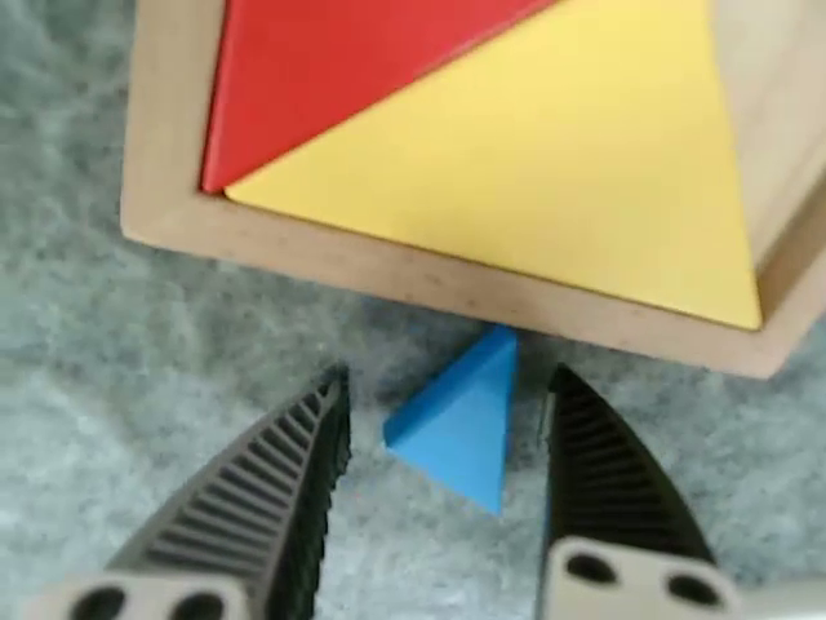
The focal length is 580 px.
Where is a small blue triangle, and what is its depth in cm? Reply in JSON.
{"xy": [458, 419], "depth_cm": 11.5}
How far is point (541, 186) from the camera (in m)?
0.090
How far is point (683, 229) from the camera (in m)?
0.098
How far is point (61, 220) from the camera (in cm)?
9.5
